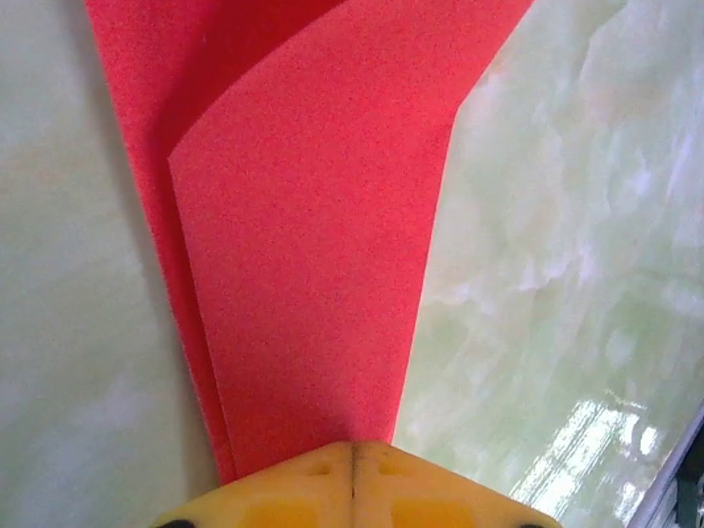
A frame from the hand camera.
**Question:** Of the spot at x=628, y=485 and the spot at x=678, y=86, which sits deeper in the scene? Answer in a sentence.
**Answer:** Out of the spot at x=628, y=485 and the spot at x=678, y=86, the one further from the camera is the spot at x=628, y=485.

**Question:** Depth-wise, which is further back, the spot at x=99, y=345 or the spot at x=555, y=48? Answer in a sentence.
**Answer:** Of the spot at x=99, y=345 and the spot at x=555, y=48, the one with the larger depth is the spot at x=555, y=48.

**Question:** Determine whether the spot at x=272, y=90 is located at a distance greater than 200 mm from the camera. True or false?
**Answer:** False

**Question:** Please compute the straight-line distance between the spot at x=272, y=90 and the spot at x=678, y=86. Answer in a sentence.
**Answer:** The spot at x=678, y=86 lies at a distance from the spot at x=272, y=90 of about 147 mm.

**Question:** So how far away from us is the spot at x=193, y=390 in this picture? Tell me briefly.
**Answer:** The depth of the spot at x=193, y=390 is 70 mm.

